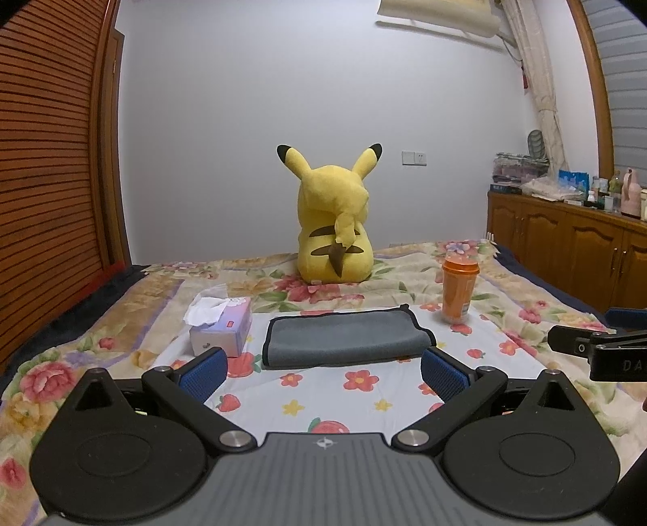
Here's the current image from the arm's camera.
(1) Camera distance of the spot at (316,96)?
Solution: It's roughly 160.0 cm from the lens.
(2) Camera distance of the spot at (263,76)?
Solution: It's roughly 152.0 cm from the lens.
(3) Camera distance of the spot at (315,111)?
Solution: It's roughly 163.2 cm from the lens.
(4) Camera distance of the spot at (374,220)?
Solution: It's roughly 189.7 cm from the lens.
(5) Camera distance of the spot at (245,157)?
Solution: It's roughly 168.4 cm from the lens.
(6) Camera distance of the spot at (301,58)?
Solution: It's roughly 150.0 cm from the lens.
